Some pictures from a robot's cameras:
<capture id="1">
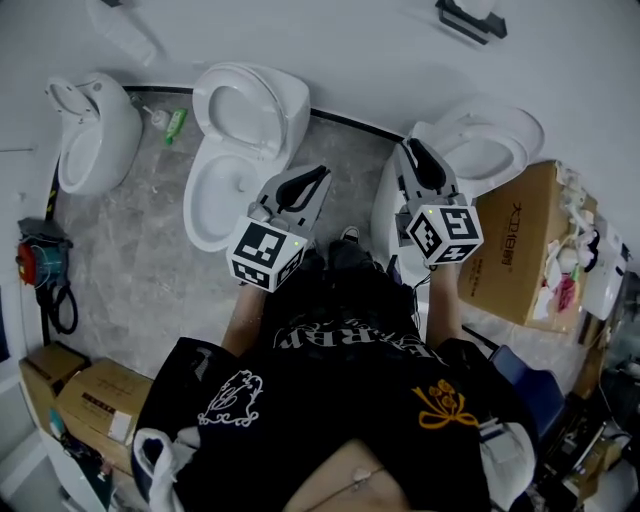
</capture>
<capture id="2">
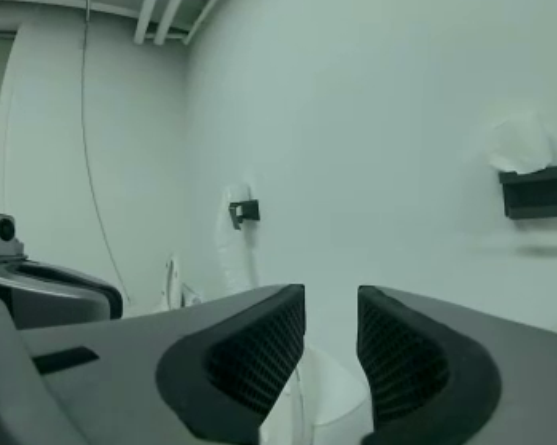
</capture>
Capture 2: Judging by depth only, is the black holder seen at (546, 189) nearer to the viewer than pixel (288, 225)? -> Yes.
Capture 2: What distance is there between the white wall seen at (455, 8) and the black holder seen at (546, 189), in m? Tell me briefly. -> About 0.476 m, straight-line.
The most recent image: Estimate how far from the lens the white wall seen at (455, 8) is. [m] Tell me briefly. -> The white wall seen at (455, 8) sits about 0.329 m away.
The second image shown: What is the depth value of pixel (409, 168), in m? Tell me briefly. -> 0.542 m, roughly.
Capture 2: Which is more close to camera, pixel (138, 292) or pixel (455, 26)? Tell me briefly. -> Going with pixel (455, 26).
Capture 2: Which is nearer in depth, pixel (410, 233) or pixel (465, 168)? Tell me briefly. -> It looks like pixel (465, 168) is nearer.
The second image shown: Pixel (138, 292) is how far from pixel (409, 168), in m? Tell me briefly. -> Around 2.146 m.
